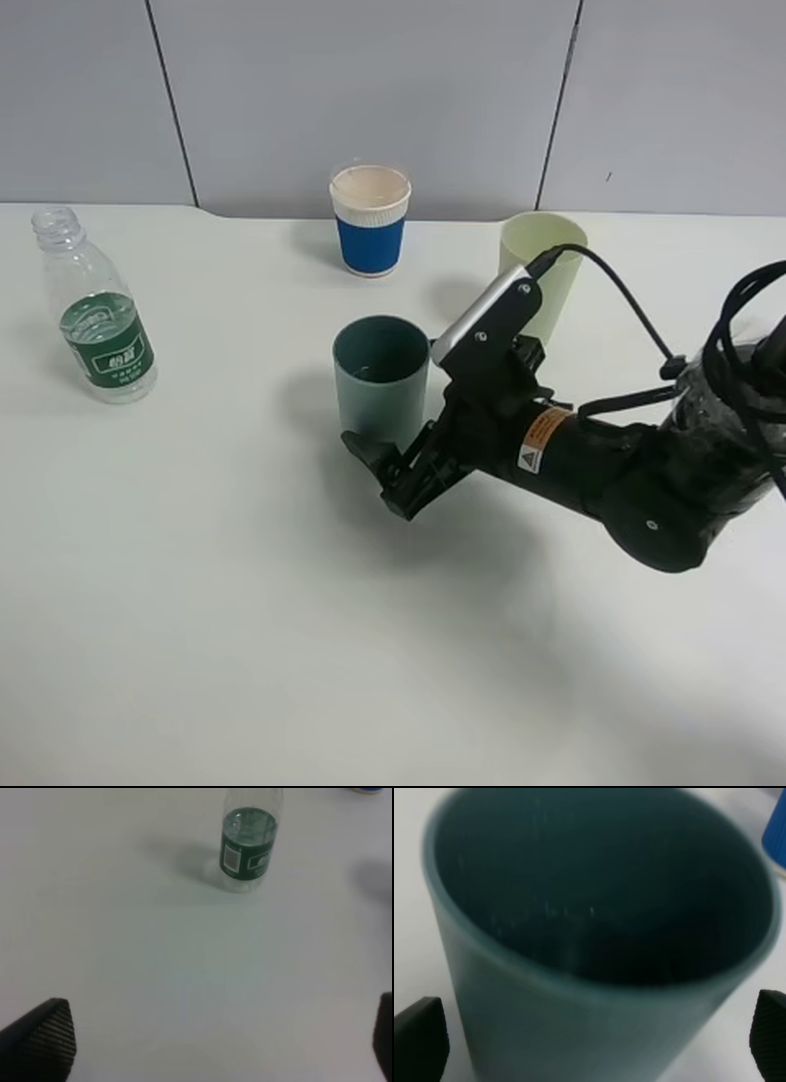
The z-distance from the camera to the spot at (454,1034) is 0.153m.
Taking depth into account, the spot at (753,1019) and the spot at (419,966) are 0.141m apart.
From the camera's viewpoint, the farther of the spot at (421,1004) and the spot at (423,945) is the spot at (423,945).
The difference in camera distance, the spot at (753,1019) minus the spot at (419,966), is -0.051m.
